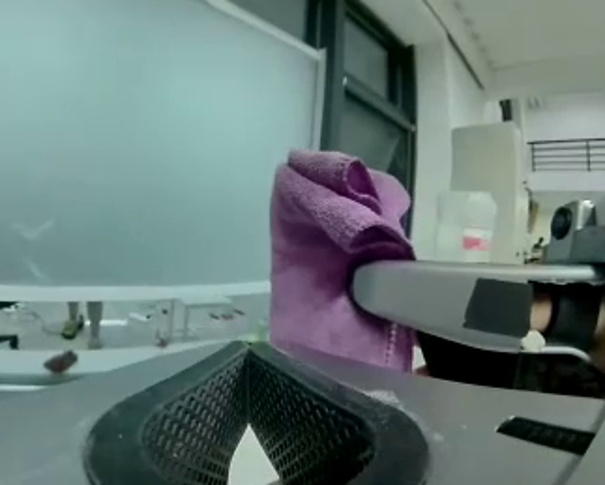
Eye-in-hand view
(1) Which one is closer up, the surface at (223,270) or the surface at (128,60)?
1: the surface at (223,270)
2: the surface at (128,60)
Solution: 2
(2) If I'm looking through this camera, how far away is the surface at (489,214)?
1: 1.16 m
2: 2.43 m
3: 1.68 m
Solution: 1
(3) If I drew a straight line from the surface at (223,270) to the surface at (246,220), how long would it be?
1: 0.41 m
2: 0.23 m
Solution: 2
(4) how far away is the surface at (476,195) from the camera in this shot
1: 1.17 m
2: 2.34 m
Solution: 1
